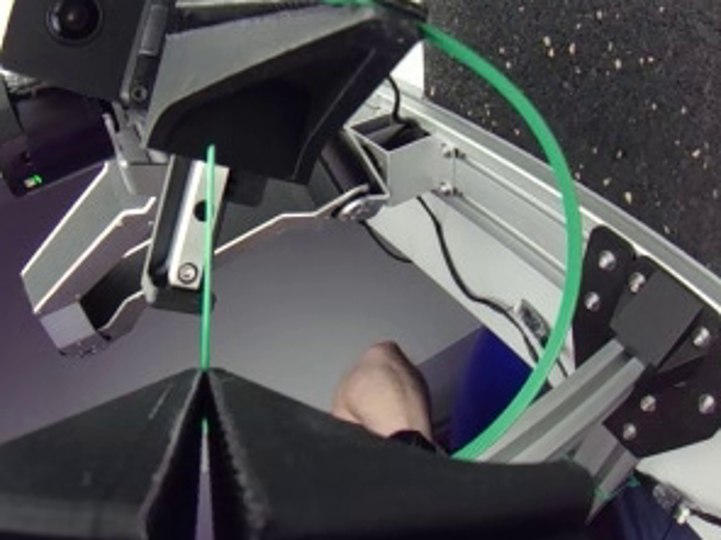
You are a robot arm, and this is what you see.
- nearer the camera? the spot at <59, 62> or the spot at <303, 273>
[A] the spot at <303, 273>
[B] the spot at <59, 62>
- B
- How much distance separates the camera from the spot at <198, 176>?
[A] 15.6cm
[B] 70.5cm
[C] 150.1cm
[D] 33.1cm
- A
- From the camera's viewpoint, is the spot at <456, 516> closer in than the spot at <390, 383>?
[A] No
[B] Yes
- B
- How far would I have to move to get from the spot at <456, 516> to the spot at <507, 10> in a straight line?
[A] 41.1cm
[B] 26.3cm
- A
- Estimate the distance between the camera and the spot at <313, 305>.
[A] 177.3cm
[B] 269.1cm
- A
